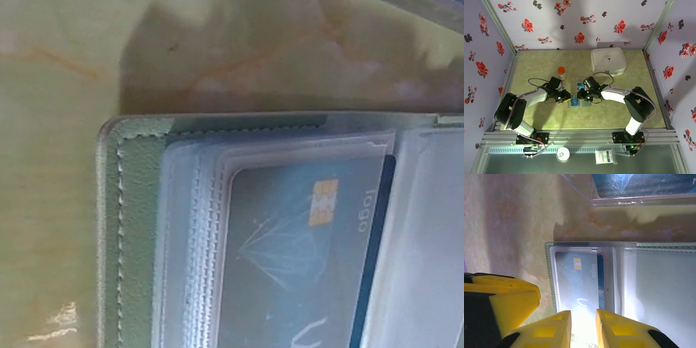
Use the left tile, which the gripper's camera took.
Euclidean distance the grey-blue credit card located at (292,284) to the spot at (217,42) ... 6 cm.
depth of the spot at (447,138) ... 15 cm.
depth reading for the spot at (154,111) ... 10 cm.
nearer the camera, the spot at (150,314) or the spot at (409,284) ... The spot at (150,314).
point-to-point distance the spot at (275,174)–the spot at (60,284) ... 5 cm.
dist the spot at (150,314) to the spot at (447,138) ... 10 cm.
estimated depth of the grey-blue credit card located at (292,284) ... 12 cm.
